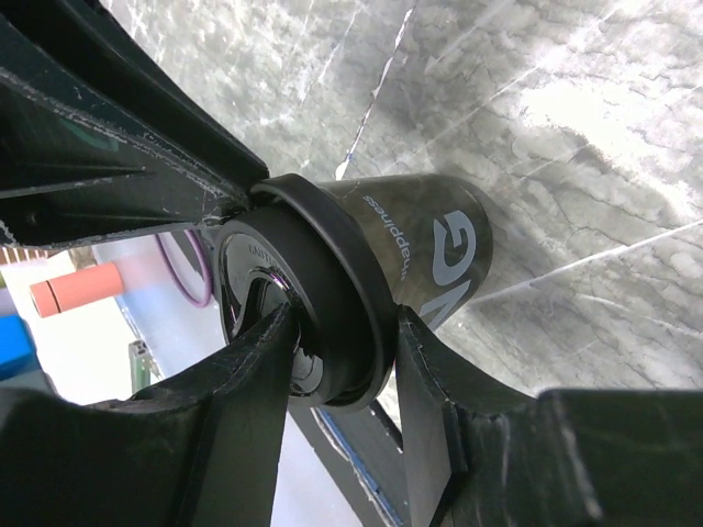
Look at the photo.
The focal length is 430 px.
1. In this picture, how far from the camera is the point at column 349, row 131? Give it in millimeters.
about 246 millimeters
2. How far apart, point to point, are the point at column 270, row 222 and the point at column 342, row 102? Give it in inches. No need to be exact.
about 5 inches
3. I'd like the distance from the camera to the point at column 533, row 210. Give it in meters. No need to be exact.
about 0.18 meters
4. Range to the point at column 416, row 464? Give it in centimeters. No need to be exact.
about 8 centimeters
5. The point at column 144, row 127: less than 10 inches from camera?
yes
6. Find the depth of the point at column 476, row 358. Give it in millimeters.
about 226 millimeters
